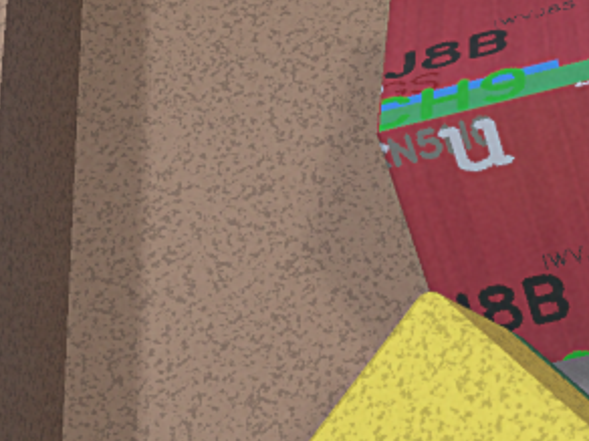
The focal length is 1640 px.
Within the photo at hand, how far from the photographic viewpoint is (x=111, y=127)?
458mm

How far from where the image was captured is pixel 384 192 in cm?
43.7

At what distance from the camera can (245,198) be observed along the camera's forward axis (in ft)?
1.445

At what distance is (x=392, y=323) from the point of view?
16.32 inches

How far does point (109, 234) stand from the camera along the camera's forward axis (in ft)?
1.439

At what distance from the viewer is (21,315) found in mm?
377
